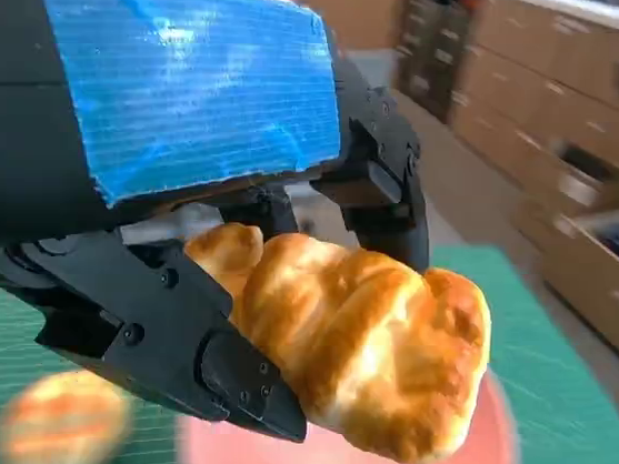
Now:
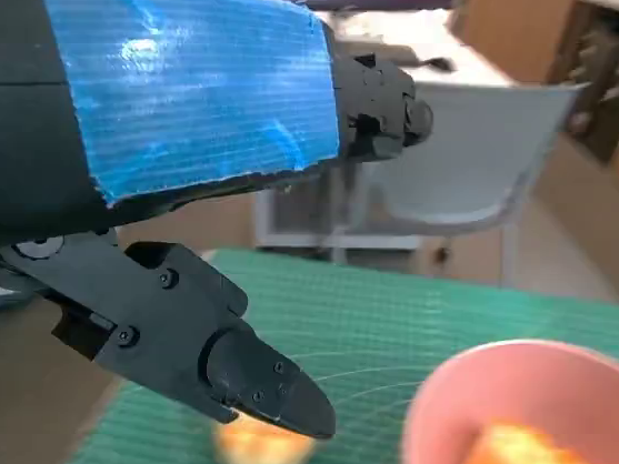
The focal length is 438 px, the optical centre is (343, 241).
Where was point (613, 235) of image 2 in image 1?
[456, 185]
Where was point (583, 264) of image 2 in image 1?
[432, 215]
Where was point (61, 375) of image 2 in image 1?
out of view
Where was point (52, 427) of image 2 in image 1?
out of view
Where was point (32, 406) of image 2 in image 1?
out of view
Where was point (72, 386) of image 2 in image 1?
out of view
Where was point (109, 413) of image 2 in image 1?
out of view
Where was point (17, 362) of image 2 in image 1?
out of view
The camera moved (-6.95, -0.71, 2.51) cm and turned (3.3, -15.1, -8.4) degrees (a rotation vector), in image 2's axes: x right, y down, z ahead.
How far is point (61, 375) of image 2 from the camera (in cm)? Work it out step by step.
In image 1: out of view, so can't triangulate
Depth ≈ 112.5 cm
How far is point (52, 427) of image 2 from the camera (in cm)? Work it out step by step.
In image 1: out of view, so can't triangulate
Depth ≈ 101.1 cm
